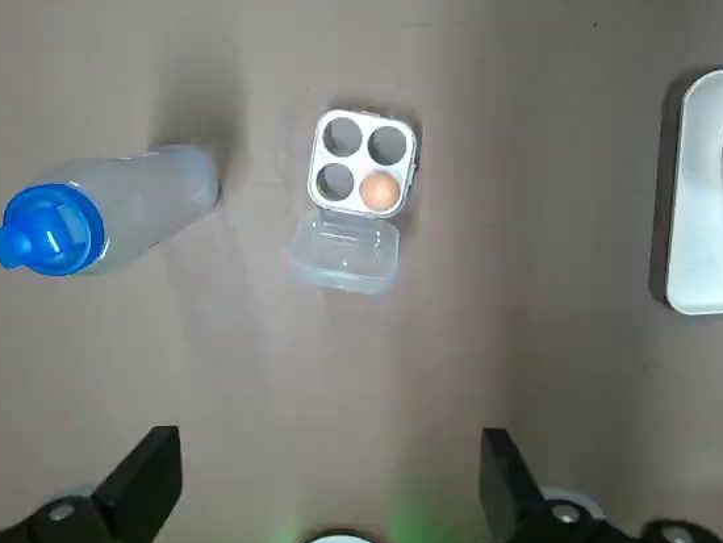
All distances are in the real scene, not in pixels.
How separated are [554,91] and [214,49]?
14.13 inches

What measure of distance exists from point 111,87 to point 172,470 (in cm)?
52.7

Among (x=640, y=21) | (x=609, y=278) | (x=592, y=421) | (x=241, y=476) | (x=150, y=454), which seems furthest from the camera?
(x=241, y=476)

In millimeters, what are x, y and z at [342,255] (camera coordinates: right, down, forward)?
(-19, -16, 499)

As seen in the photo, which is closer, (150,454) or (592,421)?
(150,454)

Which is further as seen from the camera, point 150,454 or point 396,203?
point 396,203

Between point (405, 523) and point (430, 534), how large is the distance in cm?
3.9

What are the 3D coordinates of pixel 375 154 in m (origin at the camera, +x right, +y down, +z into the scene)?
(0.015, -0.125, 0.542)

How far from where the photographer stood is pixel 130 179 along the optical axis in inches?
15.86

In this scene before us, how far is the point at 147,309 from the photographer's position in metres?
0.621

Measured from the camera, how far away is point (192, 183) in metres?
0.508

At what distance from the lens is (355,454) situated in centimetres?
67.3

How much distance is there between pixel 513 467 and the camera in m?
0.116

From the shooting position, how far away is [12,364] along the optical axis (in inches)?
25.53

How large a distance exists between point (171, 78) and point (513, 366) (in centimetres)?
51.4

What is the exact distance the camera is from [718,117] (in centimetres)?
53.3

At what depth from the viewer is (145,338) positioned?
0.633m

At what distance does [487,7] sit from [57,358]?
2.139 ft

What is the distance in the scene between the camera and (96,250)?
1.160 feet

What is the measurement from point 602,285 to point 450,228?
0.635 ft

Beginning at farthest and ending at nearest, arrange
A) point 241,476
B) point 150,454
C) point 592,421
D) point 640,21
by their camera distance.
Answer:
point 241,476
point 592,421
point 640,21
point 150,454

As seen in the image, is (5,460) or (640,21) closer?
(640,21)

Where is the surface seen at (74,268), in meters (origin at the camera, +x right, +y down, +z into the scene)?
(-0.200, -0.002, 0.352)
